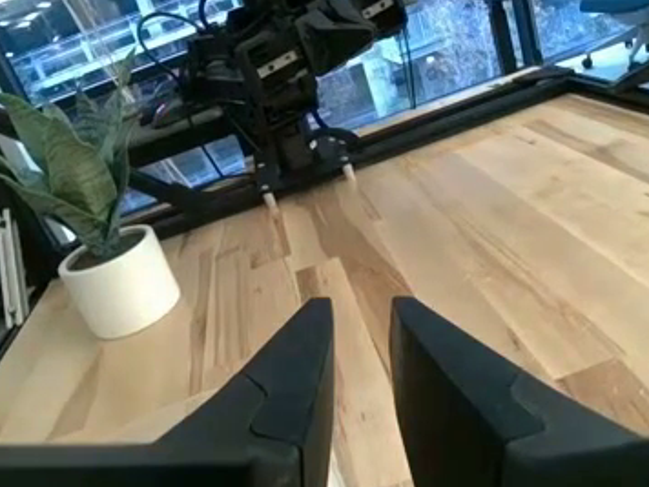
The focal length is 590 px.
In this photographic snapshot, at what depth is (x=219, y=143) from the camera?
1.010 meters

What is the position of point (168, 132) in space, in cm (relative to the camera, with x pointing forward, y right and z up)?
(99.0, -26.2, 18.7)

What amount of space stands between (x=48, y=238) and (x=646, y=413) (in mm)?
687

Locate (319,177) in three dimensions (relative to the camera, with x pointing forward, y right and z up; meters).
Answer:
(0.763, -0.006, 0.085)

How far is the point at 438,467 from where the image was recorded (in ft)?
0.261

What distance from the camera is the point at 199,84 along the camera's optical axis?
82.9 centimetres

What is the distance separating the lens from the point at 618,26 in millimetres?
3472

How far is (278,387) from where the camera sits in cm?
7.2

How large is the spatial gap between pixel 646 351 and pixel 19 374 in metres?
0.518

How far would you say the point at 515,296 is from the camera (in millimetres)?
423

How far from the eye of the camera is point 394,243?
21.82 inches

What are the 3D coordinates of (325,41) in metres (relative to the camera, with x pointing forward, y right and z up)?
(0.570, 0.001, 0.196)

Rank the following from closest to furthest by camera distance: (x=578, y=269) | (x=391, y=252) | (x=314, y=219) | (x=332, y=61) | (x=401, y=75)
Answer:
(x=578, y=269) < (x=391, y=252) < (x=332, y=61) < (x=314, y=219) < (x=401, y=75)

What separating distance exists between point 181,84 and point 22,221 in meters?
0.289

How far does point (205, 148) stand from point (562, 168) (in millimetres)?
645

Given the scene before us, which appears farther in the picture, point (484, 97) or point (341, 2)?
point (484, 97)

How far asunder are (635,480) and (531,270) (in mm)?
426

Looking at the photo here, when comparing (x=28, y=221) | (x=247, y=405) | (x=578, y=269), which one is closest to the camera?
(x=247, y=405)

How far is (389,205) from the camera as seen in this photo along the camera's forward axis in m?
0.638

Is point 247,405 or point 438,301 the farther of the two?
point 438,301

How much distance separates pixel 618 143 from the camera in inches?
23.13

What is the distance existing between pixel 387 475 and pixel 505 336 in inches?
4.93

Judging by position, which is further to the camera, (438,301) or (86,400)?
(86,400)
